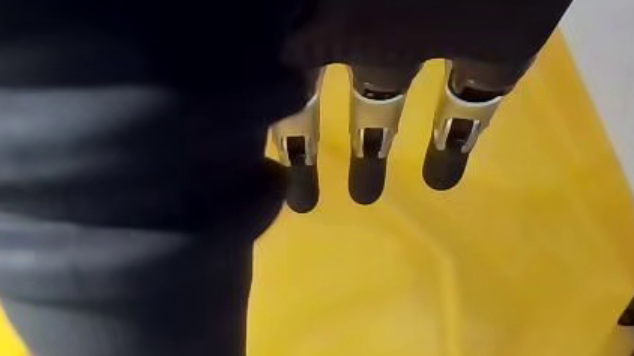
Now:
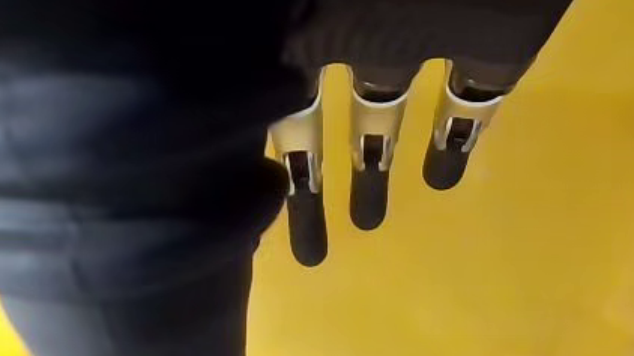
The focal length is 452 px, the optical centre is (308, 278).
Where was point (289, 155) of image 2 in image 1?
on the gripper
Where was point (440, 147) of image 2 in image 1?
on the gripper
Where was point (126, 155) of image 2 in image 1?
on the gripper
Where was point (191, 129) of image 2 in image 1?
on the gripper
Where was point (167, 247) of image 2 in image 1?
on the gripper
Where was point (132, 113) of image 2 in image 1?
on the gripper
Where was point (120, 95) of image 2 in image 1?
on the gripper
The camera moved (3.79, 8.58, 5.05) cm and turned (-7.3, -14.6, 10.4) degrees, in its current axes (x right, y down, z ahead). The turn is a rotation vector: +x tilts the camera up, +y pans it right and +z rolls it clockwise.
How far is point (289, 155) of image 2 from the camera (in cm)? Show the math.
In image 1: it moves with the camera, so can't triangulate
Estimated depth ~ 13.2 cm
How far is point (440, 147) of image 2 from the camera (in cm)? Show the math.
In image 1: it moves with the camera, so can't triangulate
Estimated depth ~ 14.0 cm
